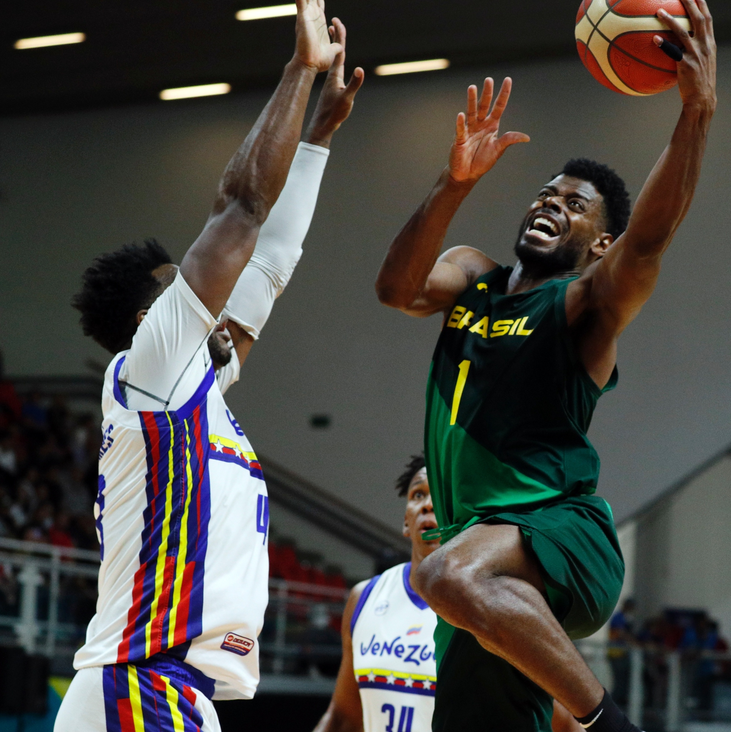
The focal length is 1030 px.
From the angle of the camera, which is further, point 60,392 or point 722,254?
point 60,392

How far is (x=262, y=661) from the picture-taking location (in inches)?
411

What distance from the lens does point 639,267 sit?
2.98 metres

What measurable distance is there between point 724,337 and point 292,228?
1105 centimetres

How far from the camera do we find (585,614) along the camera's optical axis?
3039 mm

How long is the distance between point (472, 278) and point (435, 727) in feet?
4.99

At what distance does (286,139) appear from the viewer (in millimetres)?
3086

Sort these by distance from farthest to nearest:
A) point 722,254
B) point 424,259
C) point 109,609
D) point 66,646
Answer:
1. point 722,254
2. point 66,646
3. point 424,259
4. point 109,609

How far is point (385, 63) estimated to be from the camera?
1502 cm

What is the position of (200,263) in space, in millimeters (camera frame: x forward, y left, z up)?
(2857, 456, 283)

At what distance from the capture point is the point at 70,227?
54.9ft

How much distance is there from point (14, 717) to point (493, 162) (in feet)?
20.3

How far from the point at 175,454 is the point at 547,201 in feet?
5.04

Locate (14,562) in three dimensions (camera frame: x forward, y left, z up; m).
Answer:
(8.52, 2.89, -1.62)

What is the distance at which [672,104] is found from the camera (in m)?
13.7

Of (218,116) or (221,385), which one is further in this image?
(218,116)

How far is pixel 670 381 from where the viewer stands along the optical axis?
13938 mm

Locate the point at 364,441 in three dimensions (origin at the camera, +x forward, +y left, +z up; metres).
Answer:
(15.28, 0.02, -1.12)

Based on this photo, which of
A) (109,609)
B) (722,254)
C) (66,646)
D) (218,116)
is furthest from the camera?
(218,116)

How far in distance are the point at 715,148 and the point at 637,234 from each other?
11502 mm

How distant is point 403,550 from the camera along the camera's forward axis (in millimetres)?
14516

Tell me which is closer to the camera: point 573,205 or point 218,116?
point 573,205

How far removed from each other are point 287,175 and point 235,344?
0.61 metres
